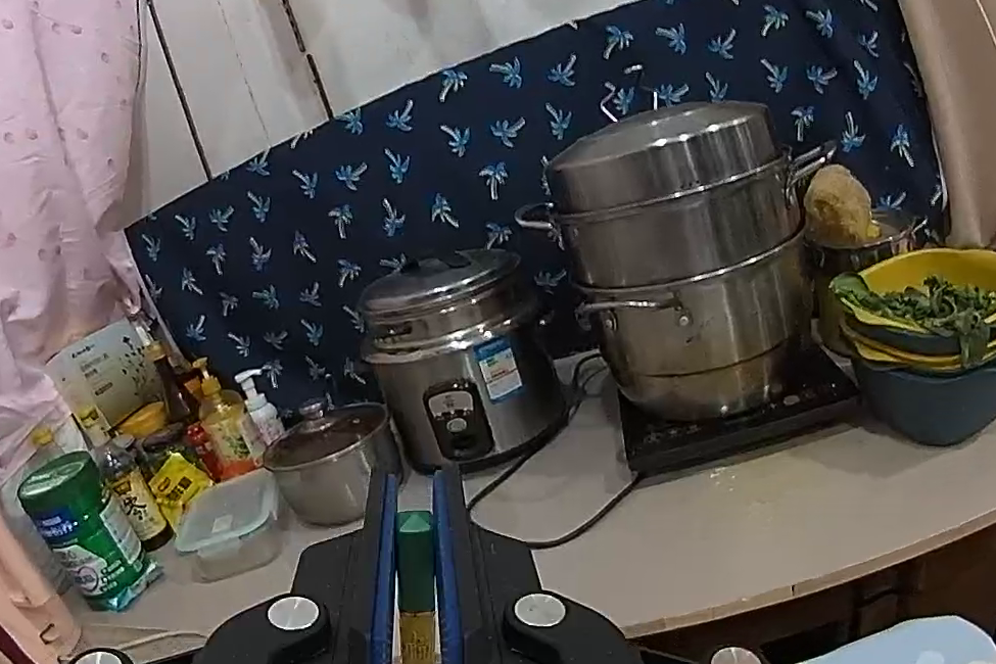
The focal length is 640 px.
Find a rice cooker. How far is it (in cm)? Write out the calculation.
Location: (455, 353)
Edge pixels: (432, 256), (487, 464)
Span in pixels = sqrt((487 - 432)^2 + (464 - 256)^2) = 215 px
True span: about 28.1 cm
Depth = focal length * true span / span in pixels = 640 * 28.1 / 215 = 83.6 cm
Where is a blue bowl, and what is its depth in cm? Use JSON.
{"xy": [932, 410], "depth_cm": 45.9}
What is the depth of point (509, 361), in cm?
78.1
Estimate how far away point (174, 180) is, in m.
1.20
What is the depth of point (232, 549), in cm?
74.5
